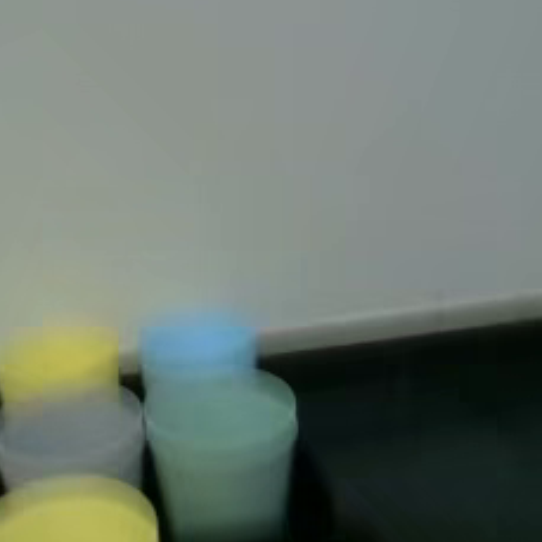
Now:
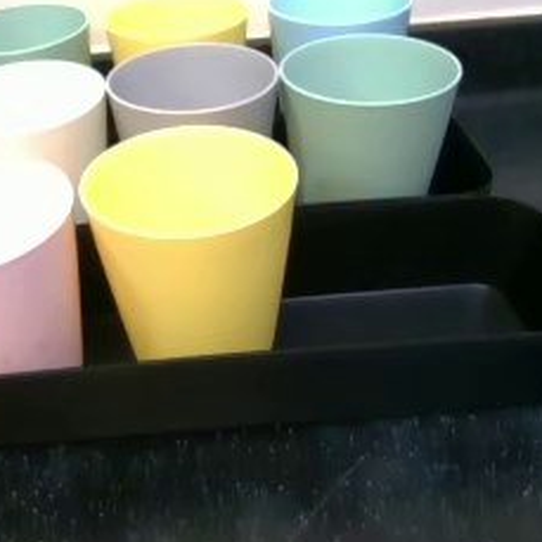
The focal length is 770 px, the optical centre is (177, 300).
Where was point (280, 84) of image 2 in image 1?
[146, 426]
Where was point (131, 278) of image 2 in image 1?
out of view
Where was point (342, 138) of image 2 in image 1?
[201, 481]
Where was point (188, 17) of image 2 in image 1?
[66, 352]
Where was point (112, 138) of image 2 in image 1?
out of view
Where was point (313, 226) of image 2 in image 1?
out of view
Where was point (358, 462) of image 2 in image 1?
out of view
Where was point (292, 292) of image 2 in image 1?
out of view
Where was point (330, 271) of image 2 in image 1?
out of view
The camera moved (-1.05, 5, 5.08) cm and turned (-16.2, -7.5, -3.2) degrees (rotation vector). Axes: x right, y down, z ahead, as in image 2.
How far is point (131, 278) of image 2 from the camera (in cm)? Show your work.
Same point in image 1: out of view, so can't triangulate
Estimated depth ≈ 25.6 cm
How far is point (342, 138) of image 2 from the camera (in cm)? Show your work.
Same point in image 1: (201, 481)
Lens distortion: small
Without the rotation = (201, 481) rotated by (16.2, 7.5, 3.2) degrees = (298, 265)
Disparity in y = 265 − 138 = 127 px
Pixels from centre = 265 − 300 = -35 px
Depth = (focal length × move down − pixels from centre × move ahead) ÷ disparity = (770 × 5 − (-35) × 5.08) ÷ 127 = (3850 − (-177.8)) ÷ 127 = 4027.8 ÷ 127 = 31.7 cm
